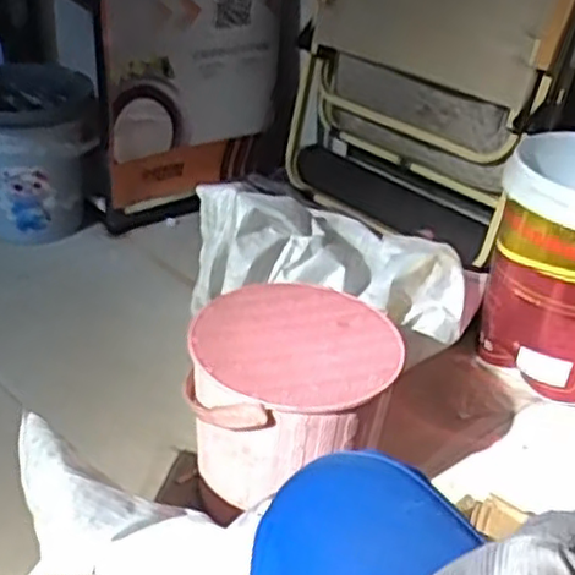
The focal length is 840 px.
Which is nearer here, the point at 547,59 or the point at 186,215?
the point at 547,59

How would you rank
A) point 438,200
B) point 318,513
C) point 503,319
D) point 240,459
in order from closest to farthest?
point 318,513 → point 240,459 → point 503,319 → point 438,200

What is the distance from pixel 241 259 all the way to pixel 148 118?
51.6cm

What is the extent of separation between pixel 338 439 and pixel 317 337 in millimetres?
139

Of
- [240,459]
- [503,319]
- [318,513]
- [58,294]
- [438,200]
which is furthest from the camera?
[438,200]

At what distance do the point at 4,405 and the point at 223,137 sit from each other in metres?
0.771

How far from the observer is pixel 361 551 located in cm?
44.6

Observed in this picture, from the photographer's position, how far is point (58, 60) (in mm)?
1635

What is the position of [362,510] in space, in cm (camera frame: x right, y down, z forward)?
(4.2, 12.4, 45.9)

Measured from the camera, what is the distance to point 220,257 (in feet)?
3.963

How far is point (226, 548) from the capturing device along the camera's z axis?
26.25 inches

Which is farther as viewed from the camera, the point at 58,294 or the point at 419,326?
the point at 58,294

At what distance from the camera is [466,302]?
1.303 metres

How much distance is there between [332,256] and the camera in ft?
4.040

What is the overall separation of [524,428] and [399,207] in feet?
2.187

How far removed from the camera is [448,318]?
1279 millimetres

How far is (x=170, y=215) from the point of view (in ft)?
5.686

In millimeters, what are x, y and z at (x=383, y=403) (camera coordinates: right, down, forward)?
(108, 131, 942)

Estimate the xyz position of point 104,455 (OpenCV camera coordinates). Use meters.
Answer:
(-0.261, 0.240, 1.167)

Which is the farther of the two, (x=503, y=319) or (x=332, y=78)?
(x=332, y=78)

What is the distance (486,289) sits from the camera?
135.3cm

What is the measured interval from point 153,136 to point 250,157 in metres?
0.234

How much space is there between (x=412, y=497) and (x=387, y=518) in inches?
0.86
